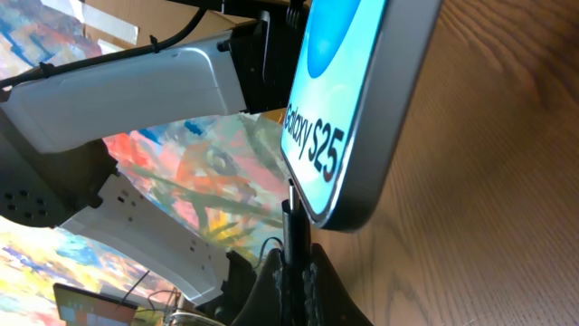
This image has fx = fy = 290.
Q1. What's the distance to the charger near (291,230) from the camera position? Reply in plain English.
A1. Maybe 86 millimeters.

Q2. In three-dimensional space, how far apart are the spot at (168,237) and the spot at (109,167)? Reply in plain English.
A2. 103 millimeters or so.

Q3. Estimate the camera's range to the spot at (174,56). Reply in plain English.
A3. 216 millimeters, roughly.

Q4. quick check: the spot at (18,202) or the spot at (168,237) closer to cam? Reply in plain English.
A4. The spot at (18,202) is the nearer one.

Q5. What's the additional depth of the spot at (468,27) compared with the spot at (109,167)? Reply in plain English.
A5. Looks like 63 millimeters.

Q6. If I'm looking through this camera, how far away is the spot at (30,180)? Reply in plain English.
A6. Estimated at 240 millimeters.

Q7. In this picture, how far from the camera is the spot at (537,264)? Reply in plain English.
A7. It's roughly 217 millimeters from the lens.

